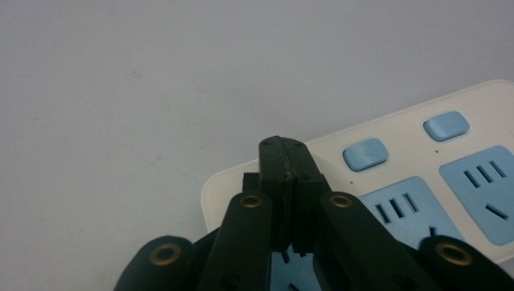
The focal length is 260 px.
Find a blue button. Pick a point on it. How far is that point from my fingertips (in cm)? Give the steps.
Where the fingertips would meet: at (277, 165), depth ≈ 11.2 cm
Blue button: at (365, 154), depth ≈ 11.4 cm
Forward = object depth - fingertip depth = 11.4 - 11.2 = 0.2 cm
Right of the fingertips ≈ 3.8 cm
Down from the fingertips ≈ -0.5 cm
Distance = sqrt(forward^2 + right^2 + down^2) = sqrt(0.2^2 + 3.8^2 + (-0.5)^2) = 3.8 cm
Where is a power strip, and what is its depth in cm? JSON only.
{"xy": [430, 143], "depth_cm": 11.7}
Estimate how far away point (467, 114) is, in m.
0.123
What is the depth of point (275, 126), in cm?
15.9
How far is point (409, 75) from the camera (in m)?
0.174
